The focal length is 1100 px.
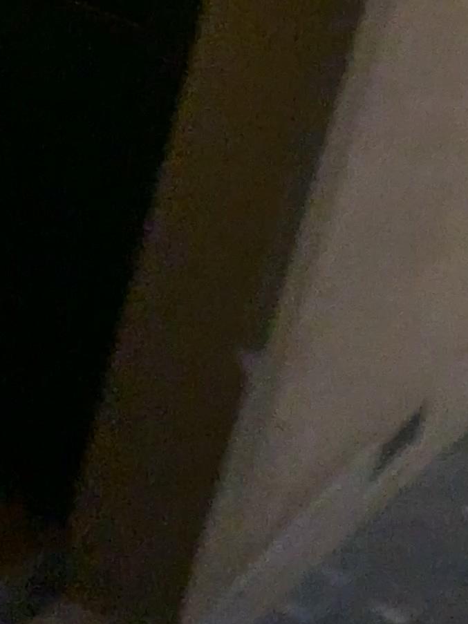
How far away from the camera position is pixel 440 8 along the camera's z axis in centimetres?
265

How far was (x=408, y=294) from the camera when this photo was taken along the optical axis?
3693 mm

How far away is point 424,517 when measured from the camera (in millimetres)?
4304

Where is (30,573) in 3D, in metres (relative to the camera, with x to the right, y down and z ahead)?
(-0.42, 0.54, 2.38)

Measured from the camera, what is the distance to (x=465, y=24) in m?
2.95

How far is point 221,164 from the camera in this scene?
208 centimetres

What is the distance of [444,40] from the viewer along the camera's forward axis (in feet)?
9.24

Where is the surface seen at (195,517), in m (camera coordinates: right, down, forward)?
(-0.08, 0.42, 2.32)

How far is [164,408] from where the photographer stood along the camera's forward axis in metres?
2.22

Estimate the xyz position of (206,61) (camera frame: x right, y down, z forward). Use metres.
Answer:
(-0.05, -0.47, 2.05)

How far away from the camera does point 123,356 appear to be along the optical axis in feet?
7.37

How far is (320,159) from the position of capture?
2234 mm
